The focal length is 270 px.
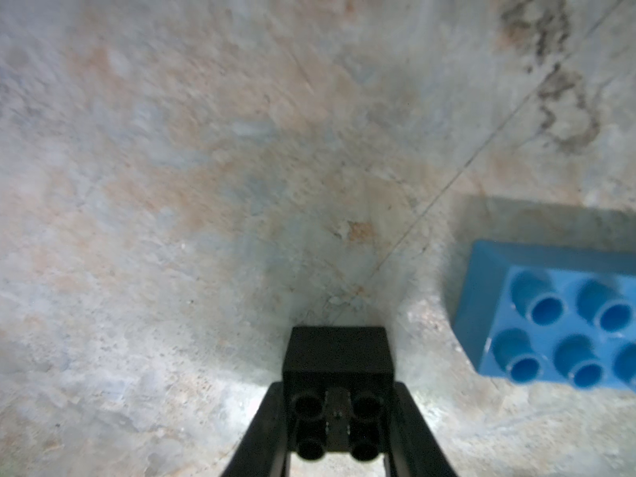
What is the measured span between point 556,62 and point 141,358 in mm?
156

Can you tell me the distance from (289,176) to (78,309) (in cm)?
8.8

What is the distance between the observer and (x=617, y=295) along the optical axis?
0.186 ft

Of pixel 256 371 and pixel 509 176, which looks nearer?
pixel 509 176

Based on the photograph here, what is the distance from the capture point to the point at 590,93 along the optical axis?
65mm

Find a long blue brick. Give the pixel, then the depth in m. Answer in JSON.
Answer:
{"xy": [594, 322], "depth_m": 0.058}

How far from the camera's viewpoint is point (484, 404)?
9.7 centimetres

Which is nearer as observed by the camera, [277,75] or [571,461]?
[277,75]

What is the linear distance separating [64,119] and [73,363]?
0.275ft

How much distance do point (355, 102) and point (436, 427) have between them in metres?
0.12

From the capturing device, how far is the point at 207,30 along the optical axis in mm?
70

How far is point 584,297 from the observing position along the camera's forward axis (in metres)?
0.06

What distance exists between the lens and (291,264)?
87 millimetres

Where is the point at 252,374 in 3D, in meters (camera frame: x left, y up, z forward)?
(0.024, -0.048, 0.101)

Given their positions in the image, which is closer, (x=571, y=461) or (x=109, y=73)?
(x=109, y=73)

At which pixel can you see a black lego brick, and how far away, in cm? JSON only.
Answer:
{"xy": [338, 355], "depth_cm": 8.2}

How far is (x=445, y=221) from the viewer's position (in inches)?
3.06

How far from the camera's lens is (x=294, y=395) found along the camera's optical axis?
0.08 meters

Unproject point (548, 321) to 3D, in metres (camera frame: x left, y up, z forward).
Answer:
(-0.055, -0.018, 0.059)
